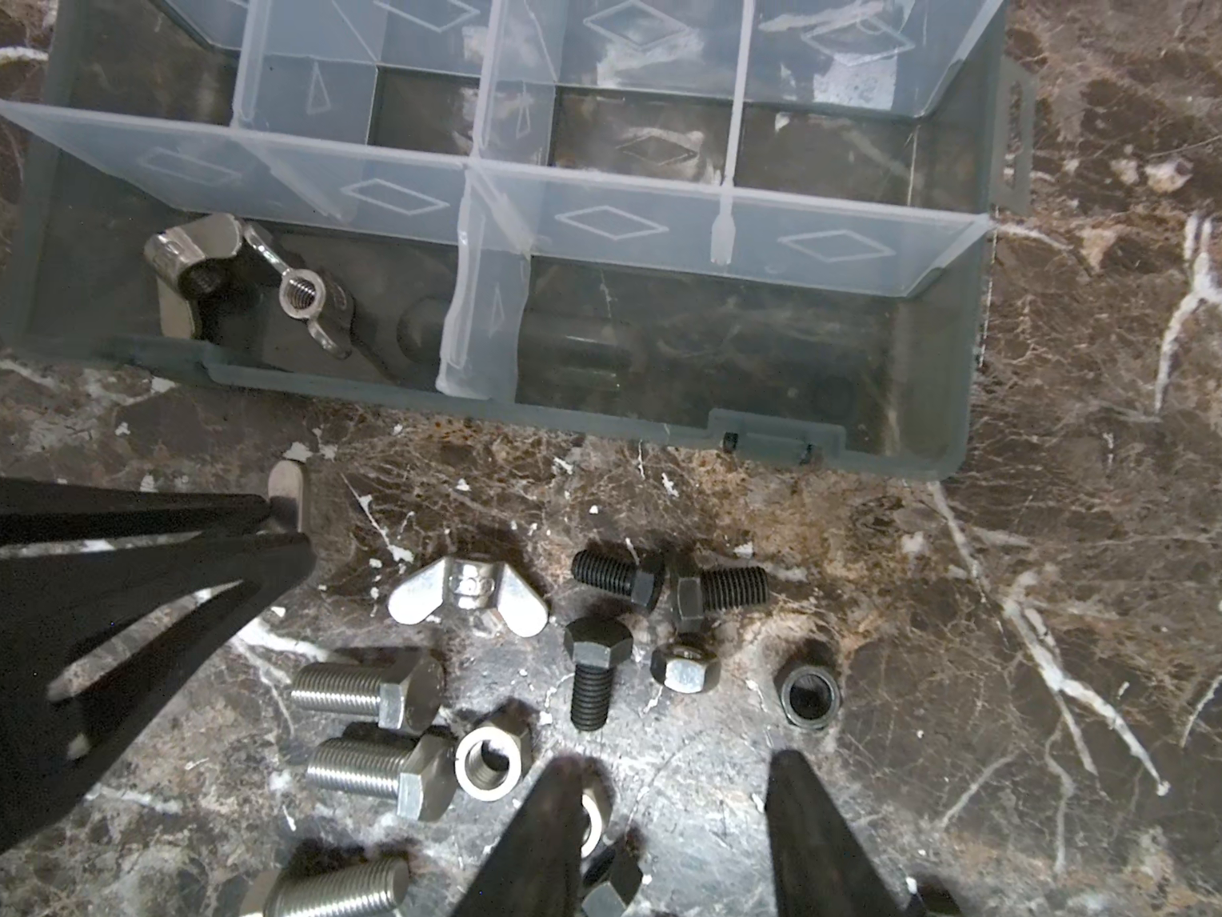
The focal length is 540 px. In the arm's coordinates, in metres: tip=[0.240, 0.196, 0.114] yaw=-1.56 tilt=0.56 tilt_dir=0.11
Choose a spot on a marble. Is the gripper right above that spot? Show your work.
Marble: pixel (1133, 625)
Where the gripper would land: (693, 664)
Error right in the picture ≈ 0.157 m
Error up in the picture ≈ 0.010 m
Picture right, in the arm's axes = (cos(yaw), sin(yaw)) = (cos(-1.56), sin(-1.56)) = (0.011, -1.000)
Picture up, in the arm's axes = (-sin(yaw), cos(yaw)) = (1.000, 0.011)
Move = error right · picture right + error up · picture up = 0.157 · (0.011, -1.000) + 0.010 · (1.000, 0.011) = (0.012, -0.157) m
Target = tip + move = (0.240, 0.196) + (0.012, -0.157) = (0.252, 0.039) m
Distance to move = √(0.012² + (-0.157)²) = 0.157 m
Lined up (within 0.02 m)? 0.157 ≥ 0.02, so no
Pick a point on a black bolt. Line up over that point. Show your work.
Black bolt: pixel (600, 571)
Where the gripper would land: (693, 664)
Error right in the picture ≈ -0.034 m
Error up in the picture ≈ 0.027 m
Picture right, in the arm's axes = (cos(yaw), sin(yaw)) = (cos(-1.56), sin(-1.56)) = (0.011, -1.000)
Picture up, in the arm's axes = (-sin(yaw), cos(yaw)) = (1.000, 0.011)
Move = error right · picture right + error up · picture up = -0.034 · (0.011, -1.000) + 0.027 · (1.000, 0.011) = (0.027, 0.034) m
Target = tip + move = (0.240, 0.196) + (0.027, 0.034) = (0.267, 0.230) m
Distance to move = √(0.027² + 0.034²) = 0.043 m
Lined up before the move (within 0.02 m)? 0.043 ≥ 0.02, so no
